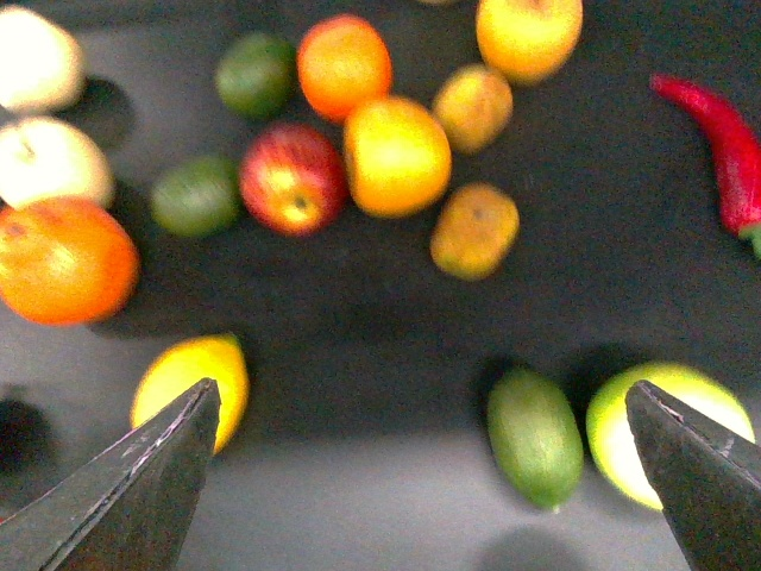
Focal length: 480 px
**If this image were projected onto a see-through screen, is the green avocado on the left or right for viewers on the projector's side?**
right

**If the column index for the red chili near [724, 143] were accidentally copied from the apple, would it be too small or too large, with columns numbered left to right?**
too small

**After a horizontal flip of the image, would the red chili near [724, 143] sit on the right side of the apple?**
no

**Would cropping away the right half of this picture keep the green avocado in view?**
no

